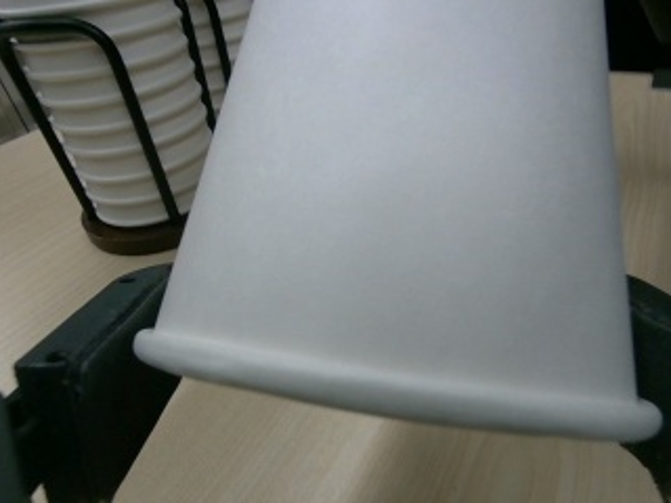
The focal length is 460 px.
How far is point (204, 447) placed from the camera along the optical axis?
17.3 cm

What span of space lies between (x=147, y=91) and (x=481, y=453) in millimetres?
228

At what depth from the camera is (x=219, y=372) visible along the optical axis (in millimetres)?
57

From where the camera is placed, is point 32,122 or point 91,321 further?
point 32,122

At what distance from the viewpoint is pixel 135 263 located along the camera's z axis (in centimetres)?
27.4

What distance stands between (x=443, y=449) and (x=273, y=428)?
64 millimetres

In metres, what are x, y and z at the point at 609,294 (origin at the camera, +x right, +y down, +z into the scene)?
(0.036, 0.006, 0.060)

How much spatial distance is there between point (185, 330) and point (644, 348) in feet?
0.225

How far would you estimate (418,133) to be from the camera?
5.8 cm

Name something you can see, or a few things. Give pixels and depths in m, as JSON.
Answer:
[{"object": "cup", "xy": [414, 210], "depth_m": 0.055}]

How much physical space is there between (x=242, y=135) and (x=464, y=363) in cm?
4.4

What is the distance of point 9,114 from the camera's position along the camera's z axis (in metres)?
1.503

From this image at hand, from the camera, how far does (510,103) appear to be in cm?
6.0

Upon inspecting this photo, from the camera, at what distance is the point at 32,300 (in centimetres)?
25.8

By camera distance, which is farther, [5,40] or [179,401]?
[5,40]

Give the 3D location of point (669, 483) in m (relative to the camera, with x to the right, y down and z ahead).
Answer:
(0.050, 0.034, 0.067)

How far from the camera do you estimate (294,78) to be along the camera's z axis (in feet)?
0.213

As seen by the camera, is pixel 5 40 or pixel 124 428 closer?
pixel 124 428
